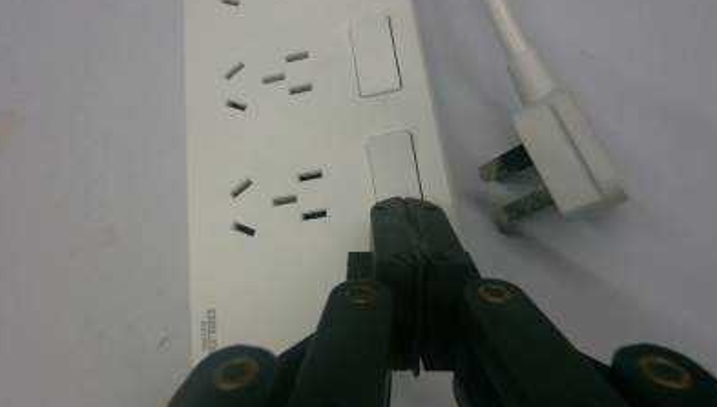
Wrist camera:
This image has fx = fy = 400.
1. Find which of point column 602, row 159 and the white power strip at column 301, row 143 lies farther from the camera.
the white power strip at column 301, row 143
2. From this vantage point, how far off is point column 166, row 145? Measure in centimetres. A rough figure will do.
17cm
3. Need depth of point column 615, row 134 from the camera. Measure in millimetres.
133mm
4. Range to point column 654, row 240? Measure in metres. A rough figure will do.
0.12m
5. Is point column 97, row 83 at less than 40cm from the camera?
yes
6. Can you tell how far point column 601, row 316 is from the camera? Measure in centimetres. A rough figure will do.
12cm
